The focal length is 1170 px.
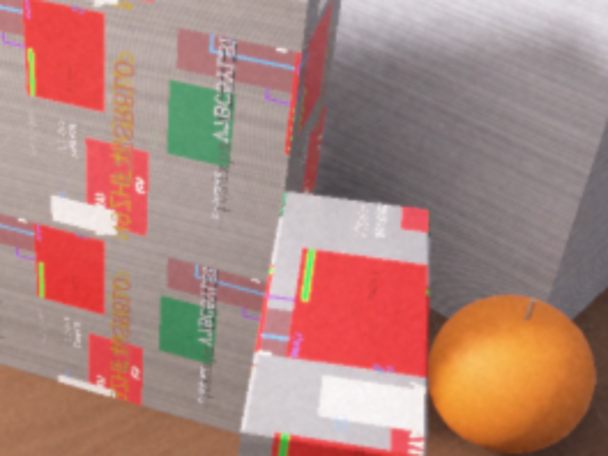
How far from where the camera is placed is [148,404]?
1.669 feet

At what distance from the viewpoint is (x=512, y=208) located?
53.1cm

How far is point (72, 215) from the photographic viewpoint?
0.457 meters

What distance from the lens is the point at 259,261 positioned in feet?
1.463

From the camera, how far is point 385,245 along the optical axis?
29.8 cm

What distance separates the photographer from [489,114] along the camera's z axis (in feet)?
1.697
